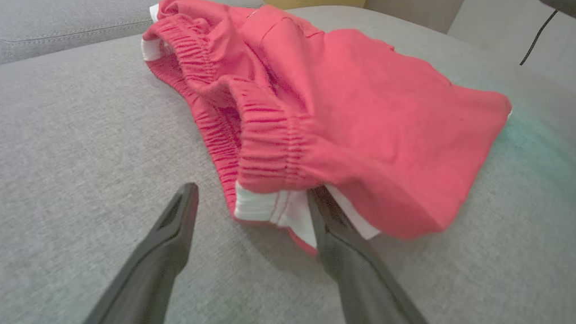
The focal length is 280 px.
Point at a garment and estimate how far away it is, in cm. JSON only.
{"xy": [289, 81], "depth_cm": 14.9}
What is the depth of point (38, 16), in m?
0.39
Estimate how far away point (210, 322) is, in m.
0.10
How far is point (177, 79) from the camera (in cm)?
20.7
